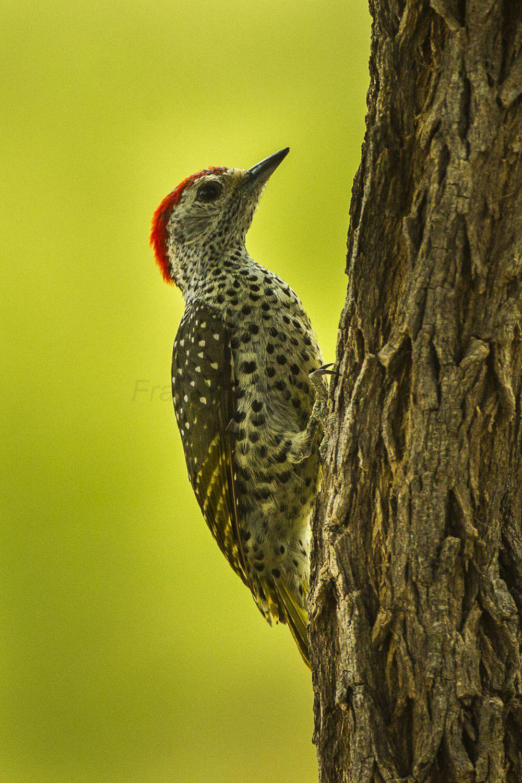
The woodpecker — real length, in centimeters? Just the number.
18.5

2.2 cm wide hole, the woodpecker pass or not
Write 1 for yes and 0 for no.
0

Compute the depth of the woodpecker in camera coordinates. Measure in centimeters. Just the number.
39.5

